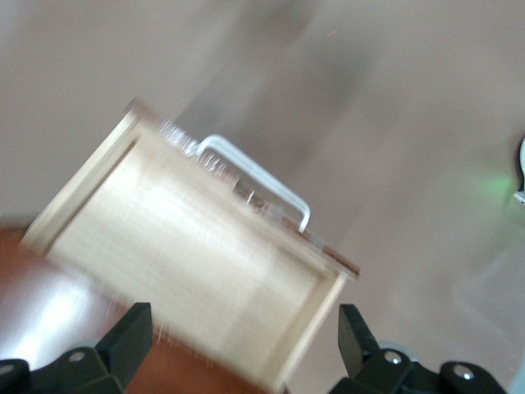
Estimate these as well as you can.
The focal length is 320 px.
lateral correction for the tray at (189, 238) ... left
